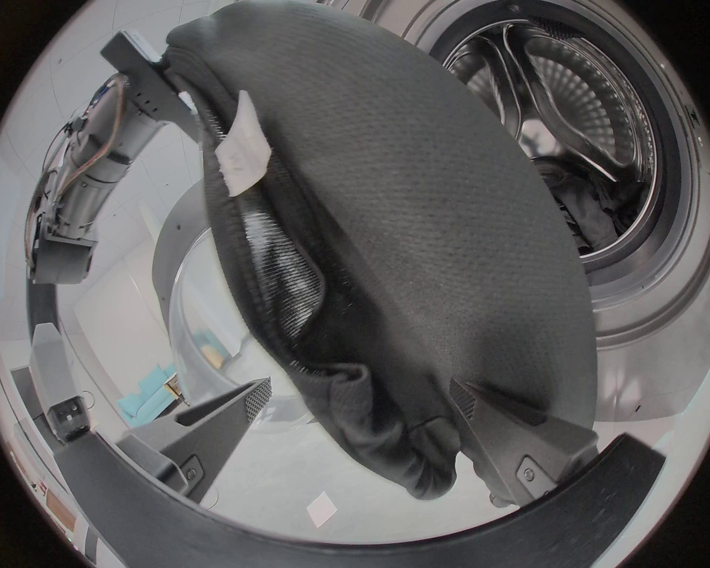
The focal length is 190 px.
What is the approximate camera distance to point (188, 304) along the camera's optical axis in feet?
0.786

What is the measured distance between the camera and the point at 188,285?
232mm

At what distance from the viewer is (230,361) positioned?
26.8 cm

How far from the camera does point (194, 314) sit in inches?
9.64

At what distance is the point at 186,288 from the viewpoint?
9.16 inches

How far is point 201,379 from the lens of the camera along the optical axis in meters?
0.273

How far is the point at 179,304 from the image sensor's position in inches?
9.38

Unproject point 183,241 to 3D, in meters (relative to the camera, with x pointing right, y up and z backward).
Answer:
(-0.247, 0.060, -0.215)

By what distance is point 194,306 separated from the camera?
24.2 cm

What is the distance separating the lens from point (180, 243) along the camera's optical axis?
0.215 metres
